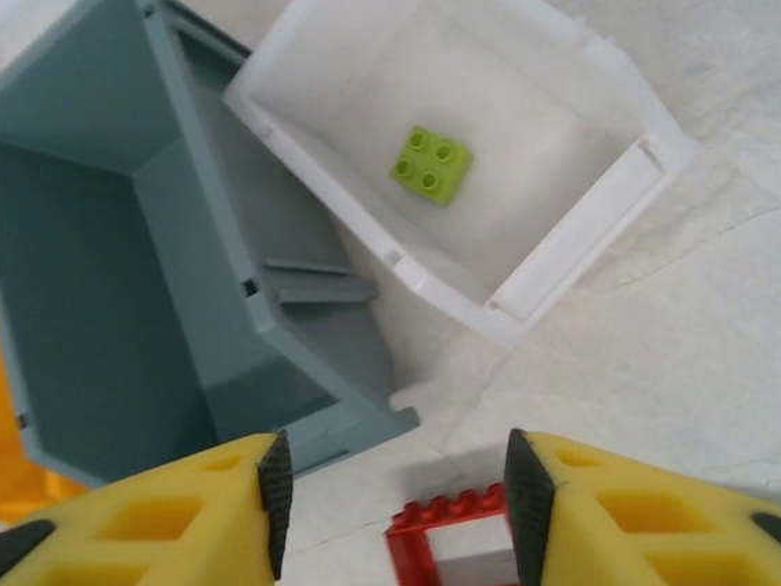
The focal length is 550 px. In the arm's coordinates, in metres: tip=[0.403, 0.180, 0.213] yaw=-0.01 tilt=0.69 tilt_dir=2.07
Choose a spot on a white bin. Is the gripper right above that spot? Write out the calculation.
White bin: pixel (402, 35)
Going straight down, the gripper lands at: (541, 370)
Error right in the picture ≈ -0.070 m
Error up in the picture ≈ 0.192 m
Picture right, in the arm's axes = (cos(yaw), sin(yaw)) = (cos(-0.01), sin(-0.01)) = (1.000, -0.010)
Picture up, in the arm's axes = (-sin(yaw), cos(yaw)) = (0.010, 1.000)
Move = error right × picture right + error up × picture up = -0.070 × (1.000, -0.010) + 0.192 × (0.010, 1.000) = (-0.068, 0.193) m
Goal = tip + move = (0.403, 0.180) + (-0.068, 0.193) = (0.335, 0.373) m
Length of the move = √((-0.068)² + 0.193²) = 0.205 m
Lined up (within 0.02 m)? 0.205 ≥ 0.02, so no
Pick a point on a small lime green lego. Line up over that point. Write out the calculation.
Small lime green lego: pixel (432, 164)
Going straight down, the gripper lands at: (541, 370)
Error right in the picture ≈ -0.049 m
Error up in the picture ≈ 0.109 m
Picture right, in the arm's axes = (cos(yaw), sin(yaw)) = (cos(-0.01), sin(-0.01)) = (1.000, -0.010)
Picture up, in the arm's axes = (-sin(yaw), cos(yaw)) = (0.010, 1.000)
Move = error right × picture right + error up × picture up = -0.049 × (1.000, -0.010) + 0.109 × (0.010, 1.000) = (-0.048, 0.109) m
Goal = tip + move = (0.403, 0.180) + (-0.048, 0.109) = (0.355, 0.289) m
Length of the move = √((-0.048)² + 0.109²) = 0.119 m
Lined up before moving (within 0.02 m)? 0.119 ≥ 0.02, so no
